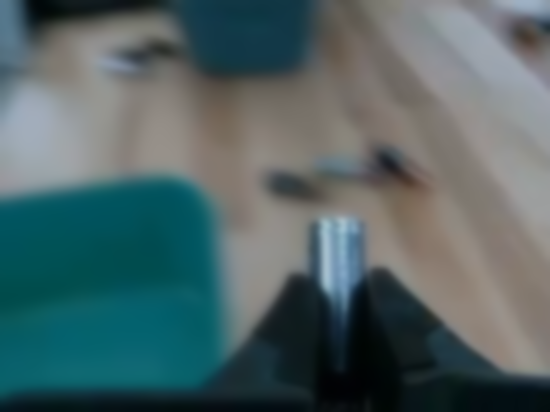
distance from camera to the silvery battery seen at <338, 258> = 0.10 m
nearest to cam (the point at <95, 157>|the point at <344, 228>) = the point at <344, 228>
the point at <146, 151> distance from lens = 0.37 m
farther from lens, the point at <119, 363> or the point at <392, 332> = the point at <119, 363>
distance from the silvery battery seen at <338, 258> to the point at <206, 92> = 0.36 m
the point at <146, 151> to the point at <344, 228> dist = 0.30 m
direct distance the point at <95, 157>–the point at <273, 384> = 0.35 m
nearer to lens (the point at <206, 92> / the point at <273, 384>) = the point at <273, 384>
